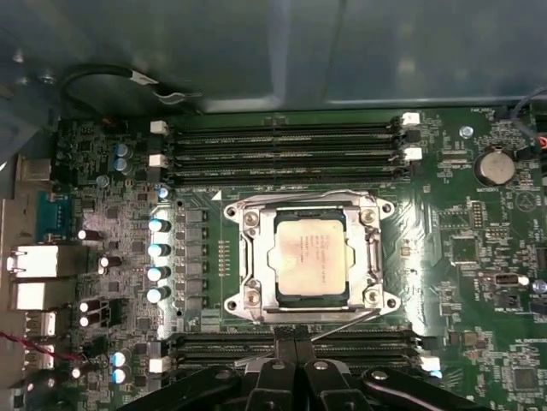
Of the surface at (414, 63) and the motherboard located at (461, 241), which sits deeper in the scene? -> motherboard located at (461, 241)
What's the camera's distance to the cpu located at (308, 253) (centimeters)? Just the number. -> 19.6
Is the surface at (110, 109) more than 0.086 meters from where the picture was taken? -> yep
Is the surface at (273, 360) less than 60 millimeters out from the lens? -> nope
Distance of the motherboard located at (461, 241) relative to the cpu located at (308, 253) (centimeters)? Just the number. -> 9.3
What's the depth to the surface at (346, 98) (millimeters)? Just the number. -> 201
